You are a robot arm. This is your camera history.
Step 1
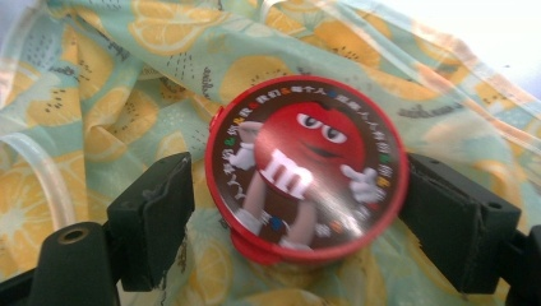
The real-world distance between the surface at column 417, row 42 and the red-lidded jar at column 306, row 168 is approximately 11 cm.
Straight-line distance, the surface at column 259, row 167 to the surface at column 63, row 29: 14 cm.
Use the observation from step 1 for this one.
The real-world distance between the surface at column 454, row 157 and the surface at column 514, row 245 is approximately 5 cm.
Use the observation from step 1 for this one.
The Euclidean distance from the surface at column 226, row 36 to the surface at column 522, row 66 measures 21 cm.
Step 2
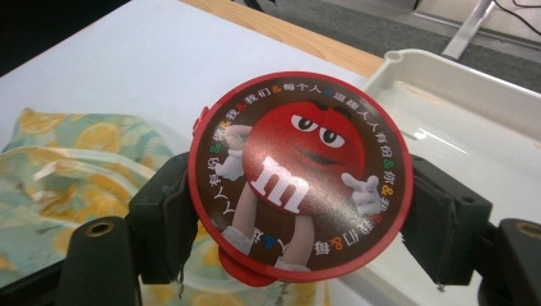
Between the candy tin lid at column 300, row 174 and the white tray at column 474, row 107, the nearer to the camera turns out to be the candy tin lid.
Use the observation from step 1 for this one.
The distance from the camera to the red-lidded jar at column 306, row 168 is 8 cm.
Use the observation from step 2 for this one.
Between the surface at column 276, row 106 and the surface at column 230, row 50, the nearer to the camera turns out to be the surface at column 276, row 106.
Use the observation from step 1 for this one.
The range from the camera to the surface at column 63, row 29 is 14 cm.
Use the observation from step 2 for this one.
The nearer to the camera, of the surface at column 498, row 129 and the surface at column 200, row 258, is the surface at column 200, row 258.
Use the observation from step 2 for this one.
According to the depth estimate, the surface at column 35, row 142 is 25 cm from the camera.
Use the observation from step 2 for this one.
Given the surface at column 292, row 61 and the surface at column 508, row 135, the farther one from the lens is the surface at column 292, row 61.
